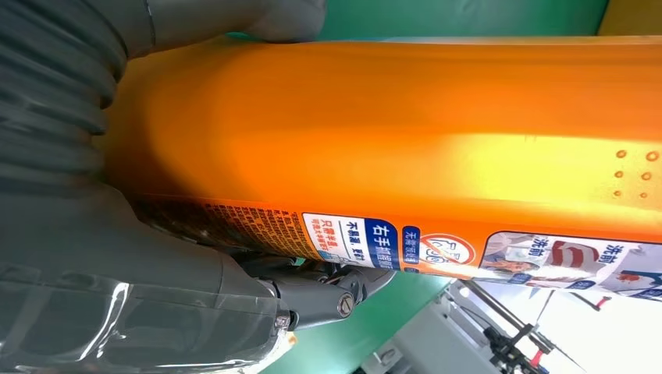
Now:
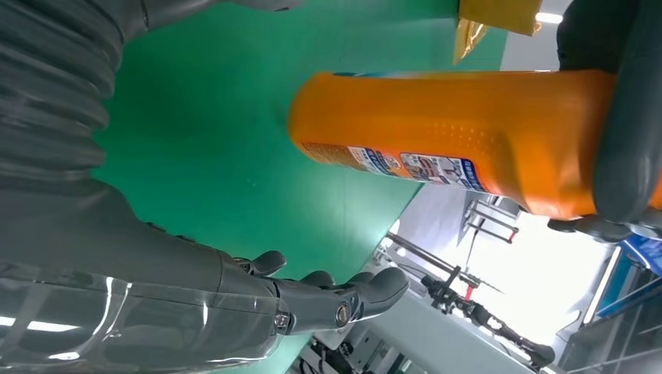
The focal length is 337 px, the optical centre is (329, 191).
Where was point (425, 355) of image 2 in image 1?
out of view
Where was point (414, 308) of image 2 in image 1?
[472, 360]
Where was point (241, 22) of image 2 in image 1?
[342, 23]
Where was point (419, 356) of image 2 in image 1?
out of view
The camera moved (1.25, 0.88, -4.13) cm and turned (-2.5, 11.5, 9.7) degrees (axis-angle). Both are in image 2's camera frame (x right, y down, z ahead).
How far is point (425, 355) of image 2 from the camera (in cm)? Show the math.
Match in image 1: out of view, so can't triangulate
Depth by eye ≈ 134.6 cm
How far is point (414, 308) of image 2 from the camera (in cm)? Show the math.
Match in image 1: (472, 360)
Lens distortion: small
With the camera's turn undone = (472, 360) rotated by (2.5, -11.5, -9.7) degrees = (418, 313)
Disparity in y = 313 - 308 = 5 px, too small to triangulate
Depth by eye ≈ 147.3 cm
